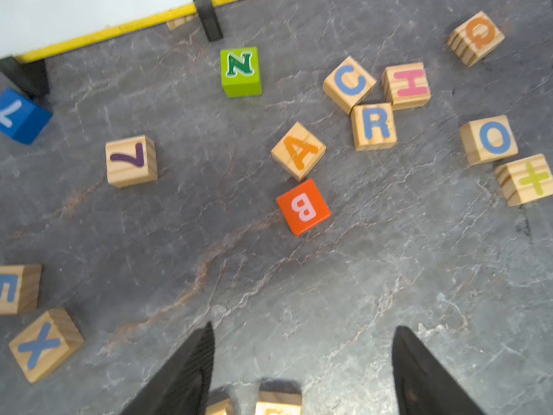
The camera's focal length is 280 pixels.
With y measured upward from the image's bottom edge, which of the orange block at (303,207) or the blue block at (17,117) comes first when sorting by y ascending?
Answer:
the orange block
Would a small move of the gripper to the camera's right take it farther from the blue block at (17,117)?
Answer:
yes
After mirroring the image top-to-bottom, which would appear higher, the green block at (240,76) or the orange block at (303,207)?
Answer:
the orange block
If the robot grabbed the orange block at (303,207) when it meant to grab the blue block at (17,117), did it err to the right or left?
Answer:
right
